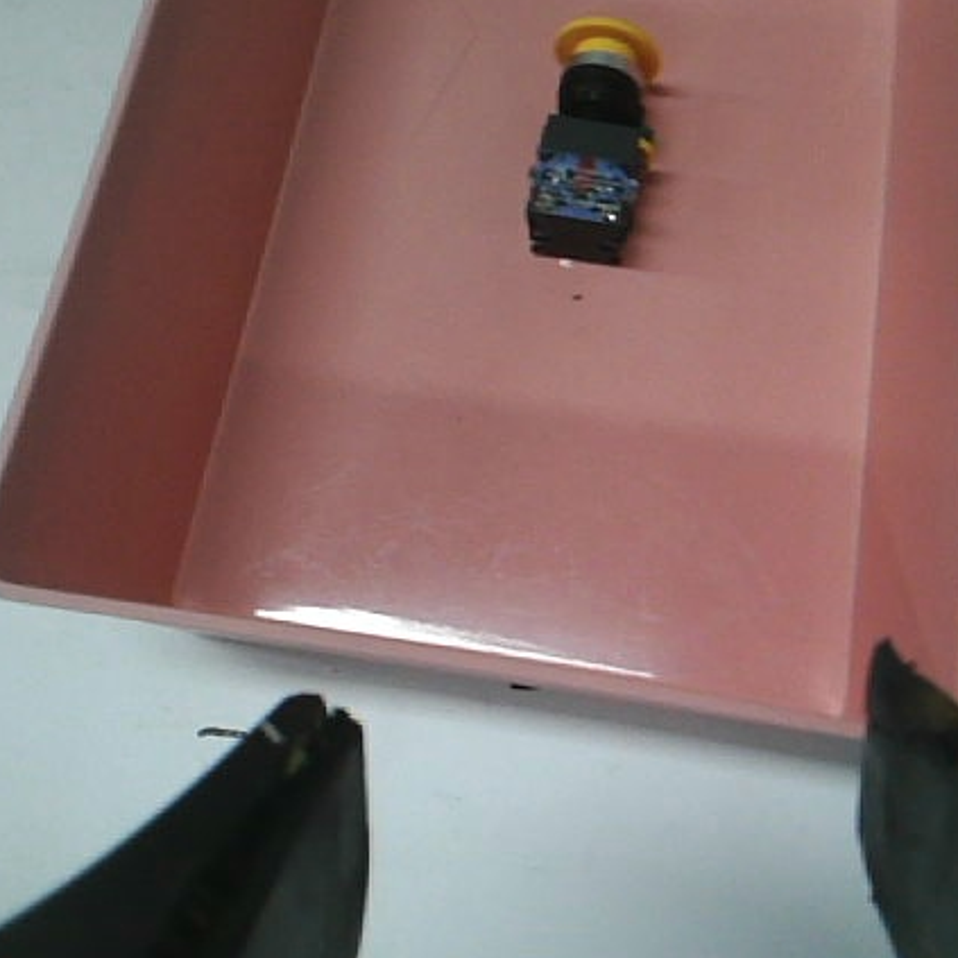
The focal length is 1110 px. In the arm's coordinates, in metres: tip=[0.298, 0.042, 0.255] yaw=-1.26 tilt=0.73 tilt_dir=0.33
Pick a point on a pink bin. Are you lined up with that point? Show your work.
Pink bin: at (322, 420)
Going straight down, the gripper lands at: (629, 852)
Gap right in the image: about -0.099 m
Gap up in the image: about 0.138 m
Image right, in the arm's axes = (cos(yaw), sin(yaw)) = (cos(-1.26), sin(-1.26)) = (0.306, -0.952)
Image up, in the arm's axes = (-sin(yaw), cos(yaw)) = (0.952, 0.306)
Move = gap right * image right + gap up * image up = -0.099 * (0.306, -0.952) + 0.138 * (0.952, 0.306) = (0.101, 0.136) m
New position = tip + move = (0.298, 0.042) + (0.101, 0.136) = (0.399, 0.178) m
Distance to move = sqrt(0.101^2 + 0.136^2) = 0.169 m
Lined up (within 0.02 m)? 0.169 >= 0.02, so no
